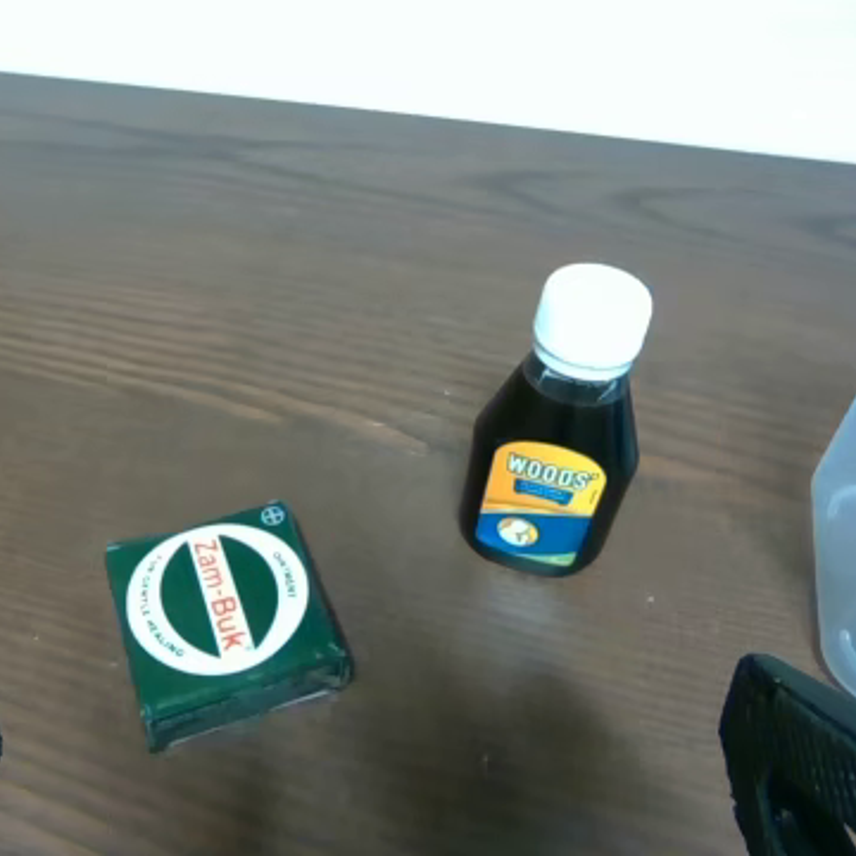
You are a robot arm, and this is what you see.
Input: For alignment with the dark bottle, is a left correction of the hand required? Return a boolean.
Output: False
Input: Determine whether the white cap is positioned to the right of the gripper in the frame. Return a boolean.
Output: True
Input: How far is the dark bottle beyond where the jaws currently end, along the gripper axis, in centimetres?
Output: 14.1 cm.
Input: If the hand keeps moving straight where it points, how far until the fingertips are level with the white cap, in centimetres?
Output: Approximately 13.9 cm.
